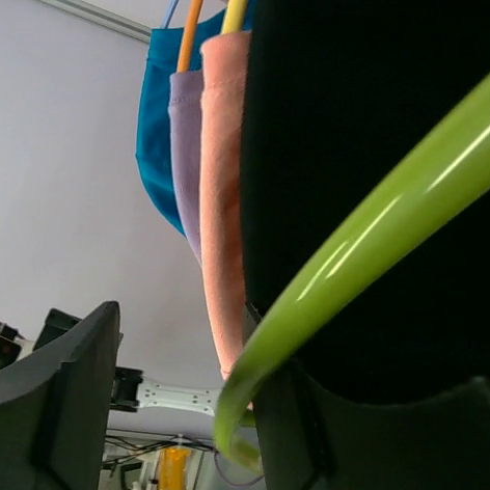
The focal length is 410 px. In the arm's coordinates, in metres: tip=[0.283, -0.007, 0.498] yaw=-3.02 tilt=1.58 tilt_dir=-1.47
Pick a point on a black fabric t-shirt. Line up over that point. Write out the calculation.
Black fabric t-shirt: pixel (353, 78)
Spot straight below the gripper: (347, 345)
Error right in the image: about 0.077 m
Error up in the image: about 0.057 m
Image right, in the arm's axes = (cos(yaw), sin(yaw)) = (cos(-3.02), sin(-3.02)) = (-0.993, -0.121)
Image up, in the arm's axes = (-sin(yaw), cos(yaw)) = (0.121, -0.993)
Move = error right * image right + error up * image up = 0.077 * (-0.993, -0.121) + 0.057 * (0.121, -0.993) = (-0.070, -0.066) m
Target = tip + move = (0.283, -0.007) + (-0.070, -0.066) = (0.213, -0.073) m
Length of the move = sqrt((-0.070)^2 + (-0.066)^2) = 0.096 m
Lined up to begin with (within 0.02 m)? 0.096 >= 0.02, so no
